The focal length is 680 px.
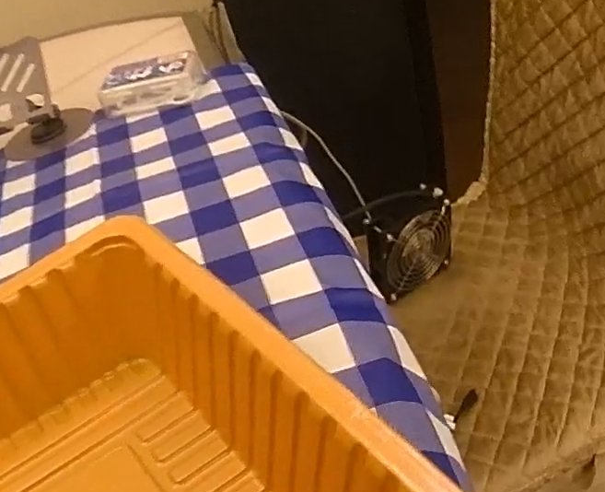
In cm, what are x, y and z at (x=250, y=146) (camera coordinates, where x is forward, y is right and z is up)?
(49.9, -3.6, 7.3)

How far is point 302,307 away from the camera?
1.189 ft

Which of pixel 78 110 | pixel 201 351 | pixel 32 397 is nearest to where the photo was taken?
pixel 201 351

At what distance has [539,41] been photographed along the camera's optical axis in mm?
728

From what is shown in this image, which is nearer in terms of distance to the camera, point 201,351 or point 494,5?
point 201,351

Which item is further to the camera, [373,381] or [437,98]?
[437,98]

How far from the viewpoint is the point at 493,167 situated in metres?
0.92

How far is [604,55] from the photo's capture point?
2.115ft

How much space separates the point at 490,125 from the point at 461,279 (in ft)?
0.69

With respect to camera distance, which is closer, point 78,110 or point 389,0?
point 78,110

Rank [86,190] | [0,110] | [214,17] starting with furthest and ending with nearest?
1. [214,17]
2. [0,110]
3. [86,190]

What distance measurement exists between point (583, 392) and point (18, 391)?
57.7cm

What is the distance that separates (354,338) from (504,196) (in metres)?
0.64

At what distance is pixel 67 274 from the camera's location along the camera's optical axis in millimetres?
323

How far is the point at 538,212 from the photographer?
86.0cm

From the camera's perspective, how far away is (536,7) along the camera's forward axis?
2.325 feet

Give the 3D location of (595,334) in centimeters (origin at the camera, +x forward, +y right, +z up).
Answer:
(73.3, 33.8, -8.6)

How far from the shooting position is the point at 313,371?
0.787 ft

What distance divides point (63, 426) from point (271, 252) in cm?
15.5

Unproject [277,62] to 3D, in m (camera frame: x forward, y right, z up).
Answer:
(1.004, -0.028, 0.273)

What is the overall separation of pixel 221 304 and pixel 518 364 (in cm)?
52.9

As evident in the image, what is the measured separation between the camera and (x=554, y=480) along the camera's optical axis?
654 mm

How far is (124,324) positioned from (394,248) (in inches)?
19.34
